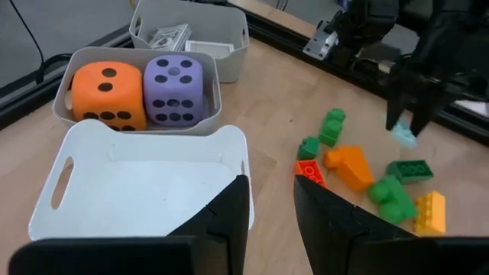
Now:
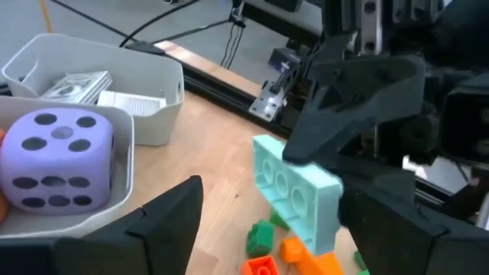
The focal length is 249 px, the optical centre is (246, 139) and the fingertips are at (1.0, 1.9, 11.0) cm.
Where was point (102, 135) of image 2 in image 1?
[197, 72]
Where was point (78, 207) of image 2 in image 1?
[185, 121]
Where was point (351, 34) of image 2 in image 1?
out of view
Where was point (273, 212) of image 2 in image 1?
[320, 133]
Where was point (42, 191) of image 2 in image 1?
[166, 109]
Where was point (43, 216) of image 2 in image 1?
[165, 127]
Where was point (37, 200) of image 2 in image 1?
[163, 116]
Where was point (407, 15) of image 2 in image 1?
out of view
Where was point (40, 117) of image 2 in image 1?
[159, 61]
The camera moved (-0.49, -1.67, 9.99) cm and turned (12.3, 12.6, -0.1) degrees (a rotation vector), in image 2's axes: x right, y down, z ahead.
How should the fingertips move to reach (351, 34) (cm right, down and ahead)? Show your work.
Match in image 1: out of view, so can't triangulate
Depth: about 15.0 cm
Right of the camera = (x - centre x) * depth / focal length = (351 - 246) * 15.0 / 249 = 6.3 cm
Down from the camera = (y - centre y) * depth / focal length = (34 - 139) * 15.0 / 249 = -6.3 cm
From the fingertips = (right, down, depth) - fingertips = (6.3, -6.3, 15.0) - (1.0, 1.9, 11.0) = (5.3, -8.2, 4.0) cm
Between the fingers? no
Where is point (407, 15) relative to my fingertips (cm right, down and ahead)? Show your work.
Match in image 1: out of view, so can't triangulate
Depth: about 13.5 cm
Right of the camera: about 8.9 cm
Down from the camera: about -6.9 cm
From the fingertips = (right, down, depth) - fingertips = (8.9, -6.9, 13.5) - (1.0, 1.9, 11.0) = (7.9, -8.8, 2.5) cm
Between the fingers? no
